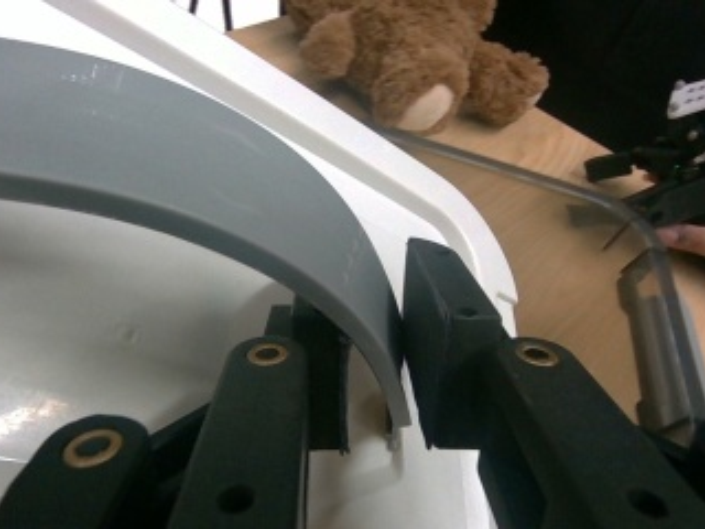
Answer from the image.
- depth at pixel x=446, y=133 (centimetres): 51
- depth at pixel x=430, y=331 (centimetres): 8
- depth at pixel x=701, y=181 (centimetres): 38
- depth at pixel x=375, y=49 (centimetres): 44
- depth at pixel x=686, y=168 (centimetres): 40
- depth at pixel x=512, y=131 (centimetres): 54
